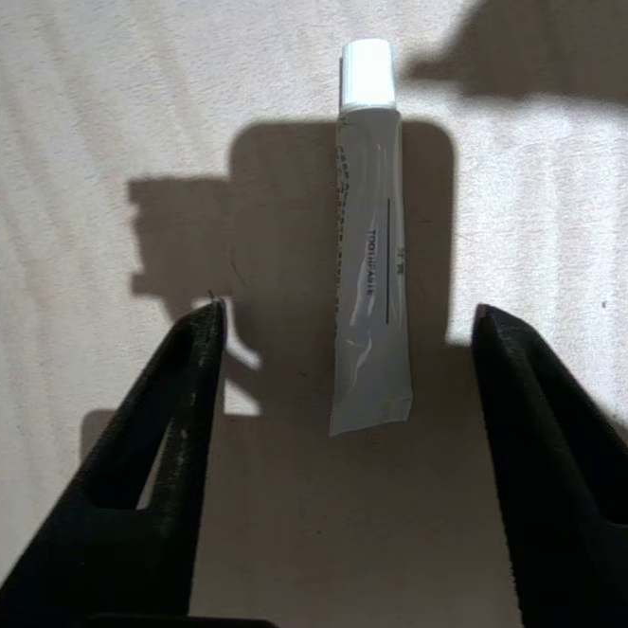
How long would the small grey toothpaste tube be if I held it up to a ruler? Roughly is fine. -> approx. 3 in
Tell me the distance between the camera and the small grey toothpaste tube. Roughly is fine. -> approx. 5 in
